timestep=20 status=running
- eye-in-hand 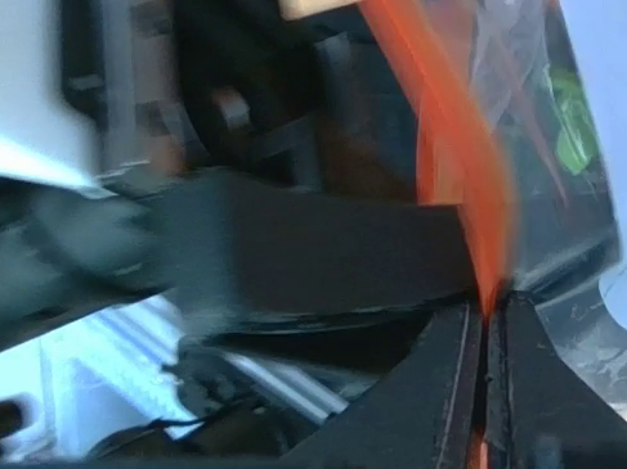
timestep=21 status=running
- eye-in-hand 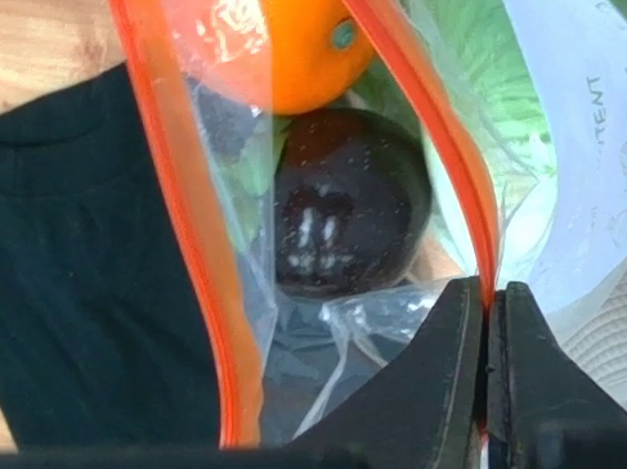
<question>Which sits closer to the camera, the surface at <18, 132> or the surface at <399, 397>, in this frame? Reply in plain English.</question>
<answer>Pretty sure it's the surface at <399, 397>.</answer>
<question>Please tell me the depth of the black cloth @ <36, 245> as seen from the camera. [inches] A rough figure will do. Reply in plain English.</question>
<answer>That's 19 in.</answer>
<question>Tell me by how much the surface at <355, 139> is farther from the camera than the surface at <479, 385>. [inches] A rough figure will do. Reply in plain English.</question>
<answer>Around 4 in deeper.</answer>
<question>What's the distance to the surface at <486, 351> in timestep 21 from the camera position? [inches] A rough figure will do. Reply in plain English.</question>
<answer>Its depth is about 4 in.</answer>
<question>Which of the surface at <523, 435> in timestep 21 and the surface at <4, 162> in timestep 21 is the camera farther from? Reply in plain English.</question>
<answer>The surface at <4, 162> in timestep 21 is more distant.</answer>
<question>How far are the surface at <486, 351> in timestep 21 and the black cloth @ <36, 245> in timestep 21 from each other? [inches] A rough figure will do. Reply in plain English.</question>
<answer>Looks like 16 in.</answer>
